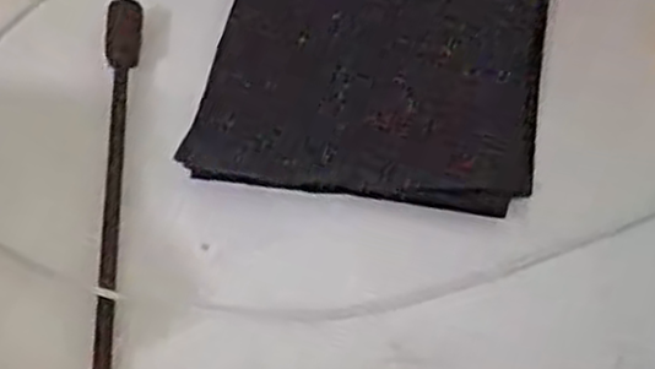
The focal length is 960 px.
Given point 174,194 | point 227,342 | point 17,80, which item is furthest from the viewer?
point 17,80

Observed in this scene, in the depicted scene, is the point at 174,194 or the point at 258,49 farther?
the point at 258,49

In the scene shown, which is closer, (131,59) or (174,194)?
(174,194)

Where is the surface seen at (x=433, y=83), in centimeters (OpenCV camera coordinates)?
(6.5, -6.1, 58.8)

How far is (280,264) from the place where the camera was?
1.733ft

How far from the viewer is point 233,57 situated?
0.619 metres

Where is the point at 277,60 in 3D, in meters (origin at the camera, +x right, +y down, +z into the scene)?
(-0.032, -0.079, 0.615)

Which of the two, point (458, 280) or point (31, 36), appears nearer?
point (458, 280)

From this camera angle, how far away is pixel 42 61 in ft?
2.033

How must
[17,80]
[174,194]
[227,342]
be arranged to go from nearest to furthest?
[227,342]
[174,194]
[17,80]

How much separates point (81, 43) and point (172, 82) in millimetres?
73

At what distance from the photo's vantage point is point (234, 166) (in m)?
0.562

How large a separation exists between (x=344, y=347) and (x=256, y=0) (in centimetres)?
26.3

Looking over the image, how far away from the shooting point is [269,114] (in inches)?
23.09

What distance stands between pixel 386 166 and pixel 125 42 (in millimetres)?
198

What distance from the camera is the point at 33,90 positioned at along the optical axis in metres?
0.606

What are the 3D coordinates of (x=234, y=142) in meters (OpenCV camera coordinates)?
(-0.055, -0.025, 0.572)

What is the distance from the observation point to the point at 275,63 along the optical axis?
61.4 centimetres

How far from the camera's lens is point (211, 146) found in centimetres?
57.0

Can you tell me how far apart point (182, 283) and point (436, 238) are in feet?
0.457

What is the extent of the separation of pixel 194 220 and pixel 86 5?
0.661 ft

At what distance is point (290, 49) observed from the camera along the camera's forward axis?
0.619 metres

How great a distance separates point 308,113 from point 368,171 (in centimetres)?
5.8
